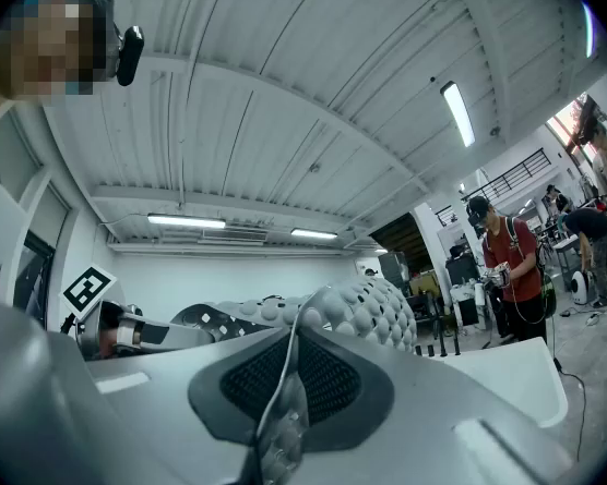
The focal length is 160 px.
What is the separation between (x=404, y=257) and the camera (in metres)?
4.153

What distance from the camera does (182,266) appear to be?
3113 mm

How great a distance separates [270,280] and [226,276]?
3.649 feet

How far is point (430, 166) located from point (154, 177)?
4208 millimetres

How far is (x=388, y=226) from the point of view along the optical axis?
15.040 feet

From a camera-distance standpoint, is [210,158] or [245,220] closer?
[210,158]

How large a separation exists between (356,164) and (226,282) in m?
3.567

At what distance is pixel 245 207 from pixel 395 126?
2494mm

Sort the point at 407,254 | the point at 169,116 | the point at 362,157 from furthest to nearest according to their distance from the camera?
the point at 407,254, the point at 362,157, the point at 169,116

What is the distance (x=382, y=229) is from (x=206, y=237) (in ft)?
15.186

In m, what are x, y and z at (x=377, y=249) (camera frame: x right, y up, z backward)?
(2.741, -0.233, -5.853)

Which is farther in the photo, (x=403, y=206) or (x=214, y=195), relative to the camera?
(x=403, y=206)

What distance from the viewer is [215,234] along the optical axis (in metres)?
2.960

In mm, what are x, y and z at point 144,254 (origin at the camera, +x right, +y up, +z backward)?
(-3446, -237, -2716)

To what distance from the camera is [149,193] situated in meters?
1.751

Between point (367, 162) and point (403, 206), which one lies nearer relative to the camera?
point (367, 162)

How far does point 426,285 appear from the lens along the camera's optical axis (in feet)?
9.852

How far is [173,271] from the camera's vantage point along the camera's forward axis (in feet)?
9.707

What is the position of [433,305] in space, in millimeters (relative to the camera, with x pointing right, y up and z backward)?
(2676, -1269, -2748)

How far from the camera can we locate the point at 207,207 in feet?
7.435

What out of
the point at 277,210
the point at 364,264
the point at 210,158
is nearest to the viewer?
the point at 210,158

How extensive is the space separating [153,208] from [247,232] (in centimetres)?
179.0

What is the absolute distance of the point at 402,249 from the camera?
188.41 inches
